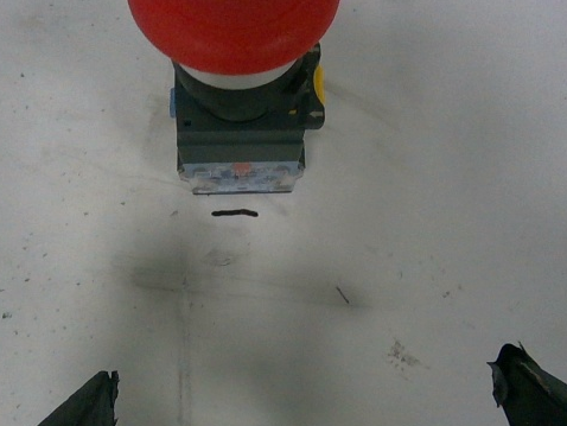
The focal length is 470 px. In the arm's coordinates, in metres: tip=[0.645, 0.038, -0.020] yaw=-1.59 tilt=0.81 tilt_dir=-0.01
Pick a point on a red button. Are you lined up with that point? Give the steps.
Red button: at (218, 24)
Spot straight below the gripper: (276, 382)
Error right in the picture ~ -0.014 m
Error up in the picture ~ 0.054 m
Picture right, in the arm's axes = (cos(yaw), sin(yaw)) = (cos(-1.59), sin(-1.59)) = (-0.019, -1.000)
Picture up, in the arm's axes = (-sin(yaw), cos(yaw)) = (1.000, -0.019)
Move = error right * picture right + error up * picture up = -0.014 * (-0.019, -1.000) + 0.054 * (1.000, -0.019) = (0.054, 0.013) m
Target = tip + move = (0.645, 0.038) + (0.054, 0.013) = (0.699, 0.051) m
Distance to move = sqrt(0.054**2 + 0.013**2) = 0.056 m
Lined up (within 0.02 m)? 0.056 >= 0.02, so no
